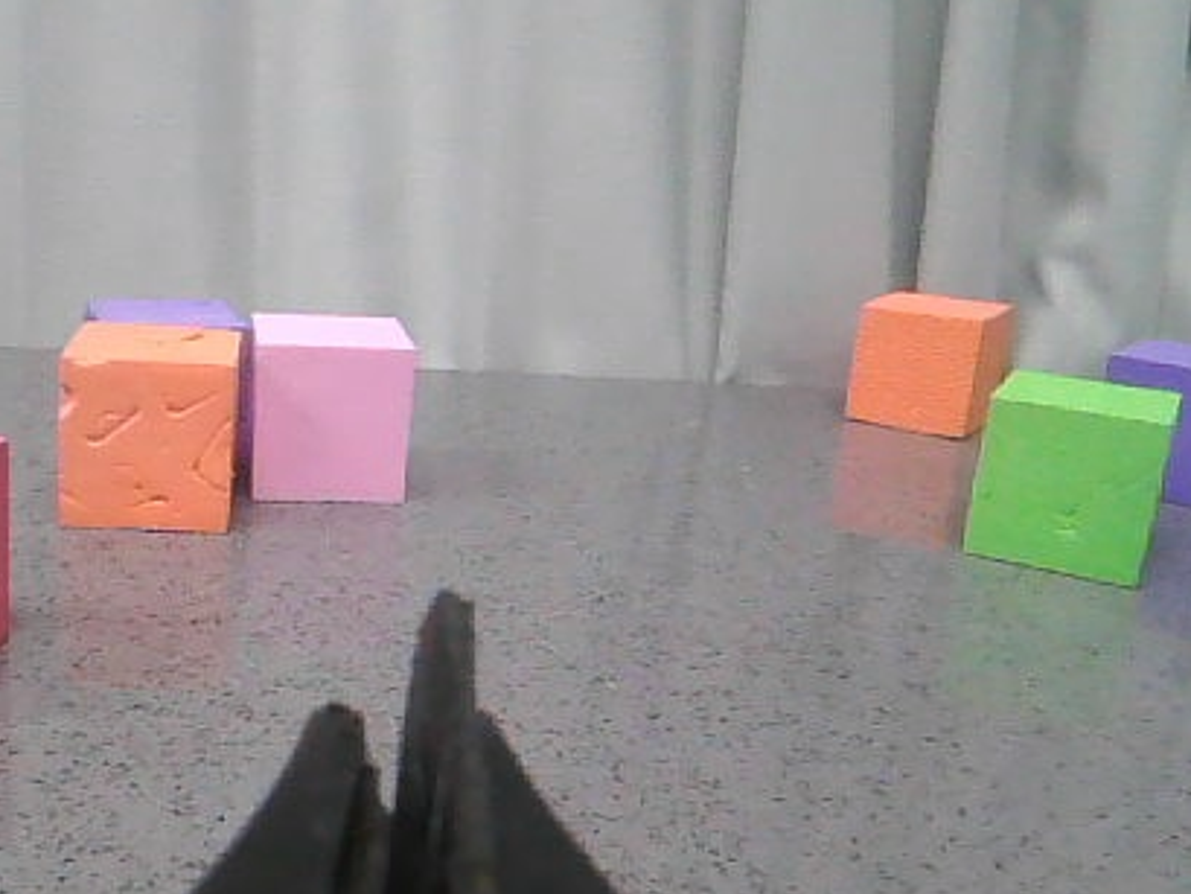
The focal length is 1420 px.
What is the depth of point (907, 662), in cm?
43.7
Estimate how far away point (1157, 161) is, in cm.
78.4
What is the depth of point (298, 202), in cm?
76.6
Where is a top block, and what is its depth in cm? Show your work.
Location: (927, 353)
Opposite edges: (921, 433), (940, 297)
Span in pixels = √((940 - 921)² + (433 - 297)²) = 137 px
Physical span ≈ 6.9 cm
Depth = focal length · physical span / span in pixels = 1420 · 6.9 / 137 = 71.5 cm
